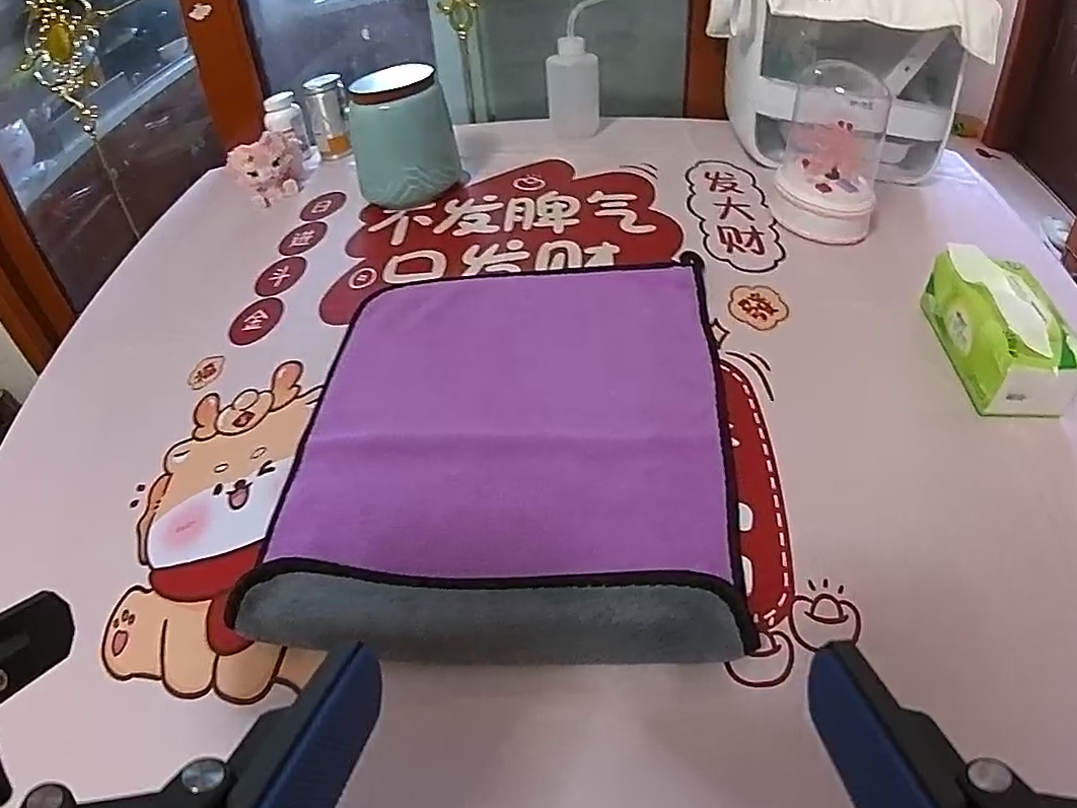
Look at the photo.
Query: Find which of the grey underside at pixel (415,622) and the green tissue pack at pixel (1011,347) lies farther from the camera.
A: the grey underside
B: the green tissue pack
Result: B
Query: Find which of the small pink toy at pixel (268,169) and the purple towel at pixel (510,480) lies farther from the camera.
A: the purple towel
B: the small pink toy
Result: B
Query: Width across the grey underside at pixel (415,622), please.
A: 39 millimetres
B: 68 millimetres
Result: A
